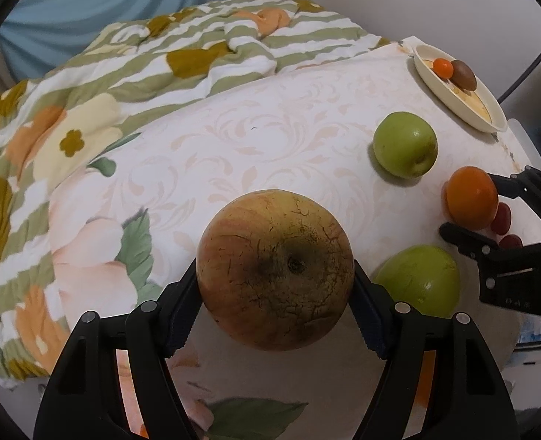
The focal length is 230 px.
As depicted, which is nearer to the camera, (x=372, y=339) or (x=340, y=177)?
(x=372, y=339)

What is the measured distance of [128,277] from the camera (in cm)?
12.7

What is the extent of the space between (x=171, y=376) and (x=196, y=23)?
94.2cm

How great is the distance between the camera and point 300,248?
0.082 metres

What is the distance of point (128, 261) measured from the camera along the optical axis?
13.1 cm

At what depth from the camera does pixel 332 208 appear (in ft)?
0.501

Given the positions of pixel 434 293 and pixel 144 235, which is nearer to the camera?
pixel 434 293

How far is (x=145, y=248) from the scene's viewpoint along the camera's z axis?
13.5 cm

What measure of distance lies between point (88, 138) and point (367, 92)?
0.544m

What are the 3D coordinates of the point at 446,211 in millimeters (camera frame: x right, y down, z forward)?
(157, -4, 158)

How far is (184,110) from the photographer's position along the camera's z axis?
0.182 m

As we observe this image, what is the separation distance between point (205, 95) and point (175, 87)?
10.9cm

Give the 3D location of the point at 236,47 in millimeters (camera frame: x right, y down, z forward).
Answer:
(-82, -396, 412)

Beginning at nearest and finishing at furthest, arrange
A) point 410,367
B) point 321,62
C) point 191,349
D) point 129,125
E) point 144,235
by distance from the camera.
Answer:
1. point 410,367
2. point 191,349
3. point 144,235
4. point 129,125
5. point 321,62

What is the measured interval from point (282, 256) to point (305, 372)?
0.091 m

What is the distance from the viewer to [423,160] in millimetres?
136

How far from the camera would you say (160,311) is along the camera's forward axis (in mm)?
72

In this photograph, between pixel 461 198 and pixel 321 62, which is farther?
pixel 321 62

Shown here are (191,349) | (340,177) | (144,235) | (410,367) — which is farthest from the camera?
(340,177)

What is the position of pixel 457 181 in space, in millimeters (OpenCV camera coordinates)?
(155, -28, 139)

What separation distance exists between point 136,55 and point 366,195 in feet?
2.318

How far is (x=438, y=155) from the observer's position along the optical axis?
0.588 ft

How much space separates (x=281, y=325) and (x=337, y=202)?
0.104m
